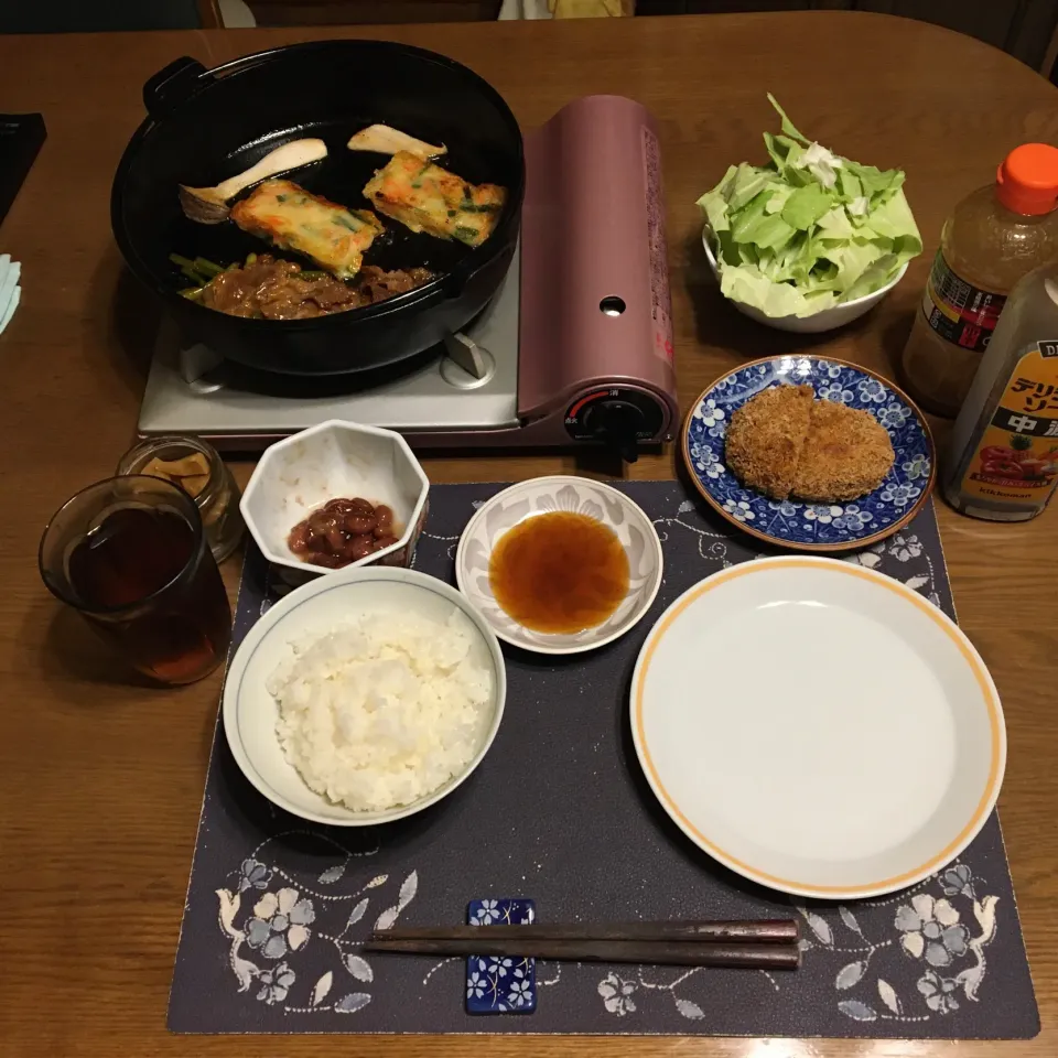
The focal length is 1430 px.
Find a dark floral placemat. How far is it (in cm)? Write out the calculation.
Location: (572, 865)
Opposite edges: (195, 865), (1008, 872)
Apparent size = sqrt((1008 - 195)**2 + (872 - 865)**2) = 813 px
True size ~ 41.4 cm
Distance from the camera = focal length * true size / apparent size = 1430 * 41.4 / 813 = 72.8 cm
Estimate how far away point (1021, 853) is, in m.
0.73
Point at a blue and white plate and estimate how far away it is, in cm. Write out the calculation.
Location: (794, 513)
Opposite edges: (683, 435), (932, 477)
Apparent size = sqrt((932 - 683)**2 + (477 - 435)**2) = 253 px
True size ~ 15.0 cm
Distance from the camera = focal length * true size / apparent size = 1430 * 15.0 / 253 = 84.8 cm
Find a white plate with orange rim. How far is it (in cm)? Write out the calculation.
Location: (819, 726)
Opposite edges: (644, 644), (991, 809)
Apparent size = sqrt((991 - 644)**2 + (809 - 644)**2) = 384 px
True size ~ 20.5 cm
Distance from the camera = focal length * true size / apparent size = 1430 * 20.5 / 384 = 76.3 cm
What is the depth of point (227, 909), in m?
0.73
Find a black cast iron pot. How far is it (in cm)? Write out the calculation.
Location: (328, 110)
Opposite edges: (114, 183), (520, 196)
Apparent size = sqrt((520 - 114)**2 + (196 - 183)**2) = 406 px
True size ~ 26.2 cm
Distance from the camera = focal length * true size / apparent size = 1430 * 26.2 / 406 = 92.3 cm
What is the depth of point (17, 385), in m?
0.93
